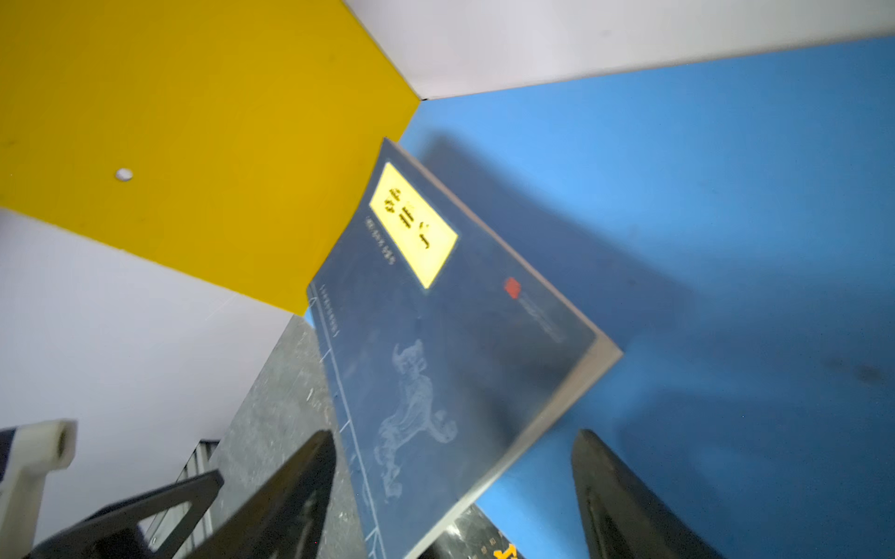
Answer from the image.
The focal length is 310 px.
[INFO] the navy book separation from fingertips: 4 centimeters
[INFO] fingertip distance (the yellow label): 10 centimeters
